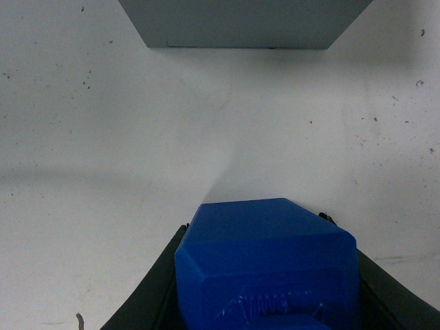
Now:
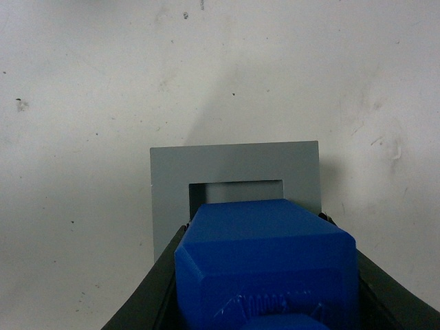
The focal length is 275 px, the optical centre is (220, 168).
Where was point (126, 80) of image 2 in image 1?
out of view
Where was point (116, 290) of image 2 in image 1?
[37, 78]
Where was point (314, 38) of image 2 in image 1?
out of view
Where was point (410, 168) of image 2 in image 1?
out of view
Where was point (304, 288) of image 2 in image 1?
on the gripper
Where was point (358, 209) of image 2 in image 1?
out of view
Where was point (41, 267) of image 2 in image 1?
out of view
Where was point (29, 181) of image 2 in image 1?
out of view
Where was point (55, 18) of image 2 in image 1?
out of view
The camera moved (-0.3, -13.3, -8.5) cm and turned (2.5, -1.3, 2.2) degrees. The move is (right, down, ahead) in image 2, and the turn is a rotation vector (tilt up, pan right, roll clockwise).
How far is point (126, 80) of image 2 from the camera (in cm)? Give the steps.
Match in image 1: out of view, so can't triangulate
Estimated depth ≈ 22.7 cm
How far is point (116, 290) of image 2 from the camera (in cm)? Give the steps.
Match in image 1: (37, 78)
Lens distortion: small
Corrected for the turn = (37, 78) rotated by (-2.5, 1.3, -2.2) degrees = (45, 99)
Disparity in y = 99 - 290 = -191 px
Pixels from centre = 99 - 168 = -69 px
Depth = (focal length × move down - pixels from centre × move ahead) / disparity = (275 × (-13.3) - (-69) × (-8.5)) / (-191) = (-3657.5 - 586.5) / (-191) = -4244 / (-191) = 22.2 cm
